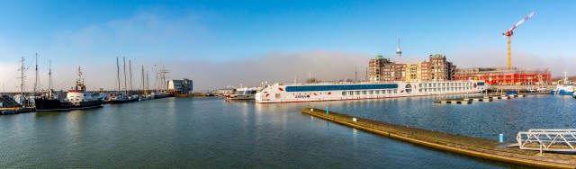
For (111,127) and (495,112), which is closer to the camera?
(111,127)

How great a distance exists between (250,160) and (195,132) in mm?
18887

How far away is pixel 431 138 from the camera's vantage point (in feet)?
109

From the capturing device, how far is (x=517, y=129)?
4091cm

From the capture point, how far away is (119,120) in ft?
206

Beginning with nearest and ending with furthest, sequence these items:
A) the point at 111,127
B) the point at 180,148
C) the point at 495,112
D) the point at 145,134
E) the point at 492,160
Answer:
the point at 492,160
the point at 180,148
the point at 145,134
the point at 111,127
the point at 495,112

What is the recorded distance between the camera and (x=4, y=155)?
32.2 metres

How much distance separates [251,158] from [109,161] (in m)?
12.3

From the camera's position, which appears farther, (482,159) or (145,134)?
(145,134)

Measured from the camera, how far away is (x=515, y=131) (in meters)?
39.7

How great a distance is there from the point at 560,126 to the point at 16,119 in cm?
9406

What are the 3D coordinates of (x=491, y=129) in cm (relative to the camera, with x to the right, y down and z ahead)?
(2513, 560, 4128)

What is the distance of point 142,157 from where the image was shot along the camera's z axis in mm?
29984

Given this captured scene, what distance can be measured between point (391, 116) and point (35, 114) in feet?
262

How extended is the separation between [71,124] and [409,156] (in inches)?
2185

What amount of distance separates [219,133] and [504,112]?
53.2 metres

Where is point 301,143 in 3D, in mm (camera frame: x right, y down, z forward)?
(1461, 6172, 35062)

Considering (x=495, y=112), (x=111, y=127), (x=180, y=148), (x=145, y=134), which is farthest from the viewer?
(x=495, y=112)

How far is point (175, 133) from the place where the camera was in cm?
4444

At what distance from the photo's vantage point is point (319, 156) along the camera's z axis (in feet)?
94.6

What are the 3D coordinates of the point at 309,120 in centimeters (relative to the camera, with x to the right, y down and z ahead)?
(360, 605, 5700)

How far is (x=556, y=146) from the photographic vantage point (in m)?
25.4
